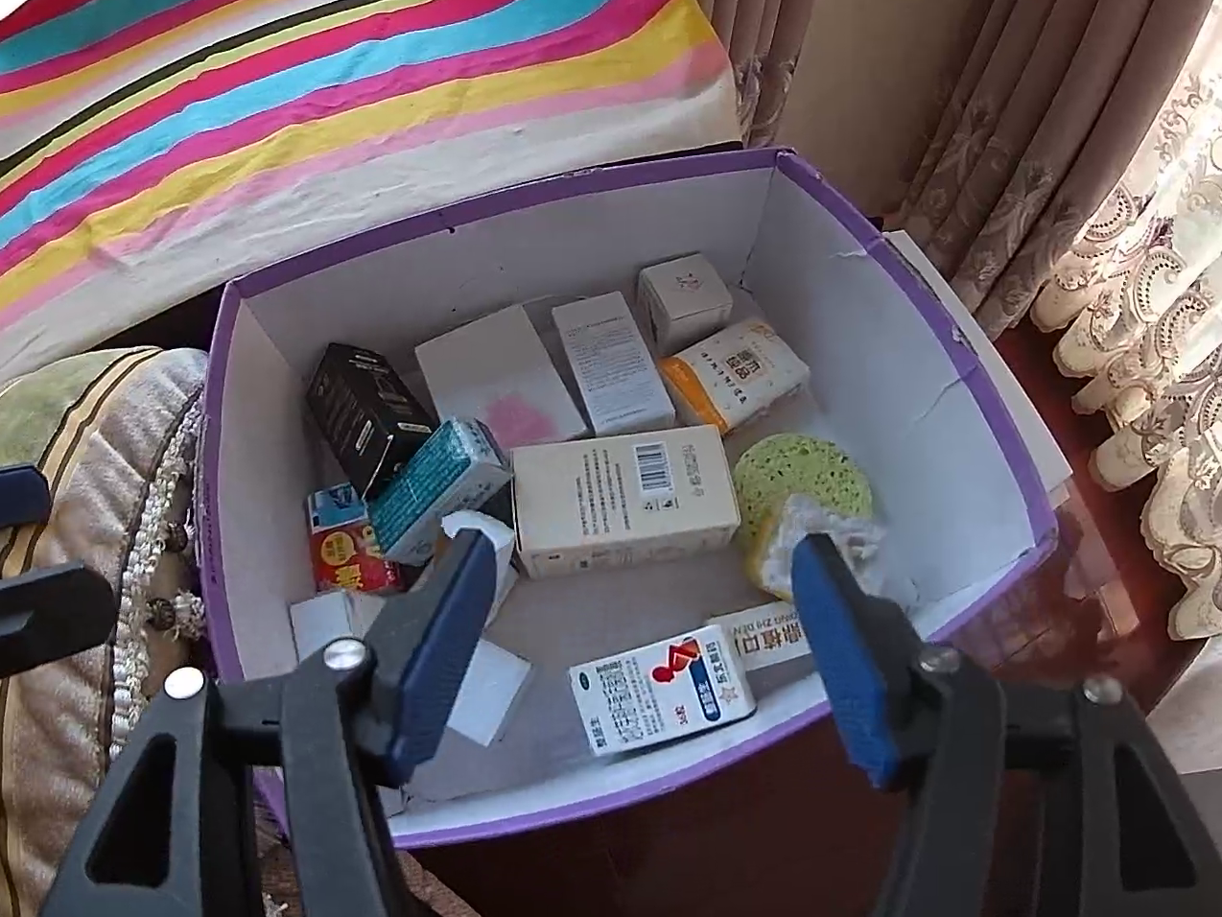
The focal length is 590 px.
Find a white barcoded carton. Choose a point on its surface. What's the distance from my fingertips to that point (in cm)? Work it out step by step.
Where the fingertips would meet: pixel (650, 548), depth ~ 12.9 cm
White barcoded carton: pixel (623, 504), depth ~ 25.0 cm
Ahead = object depth - fingertip depth = 25.0 - 12.9 = 12.1 cm
Right of the fingertips ~ -1.1 cm
Down from the fingertips ~ 1.4 cm
Straight-line distance = sqrt(ahead**2 + right**2 + down**2) = sqrt(12.1**2 + (-1.1)**2 + 1.4**2) = 12.2 cm
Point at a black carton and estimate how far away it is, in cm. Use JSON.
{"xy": [364, 412], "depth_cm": 25.3}
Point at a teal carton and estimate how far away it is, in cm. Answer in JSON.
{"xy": [439, 487], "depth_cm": 23.5}
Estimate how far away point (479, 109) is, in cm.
30.7
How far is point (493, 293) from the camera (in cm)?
31.2
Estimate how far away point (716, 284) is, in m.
0.33
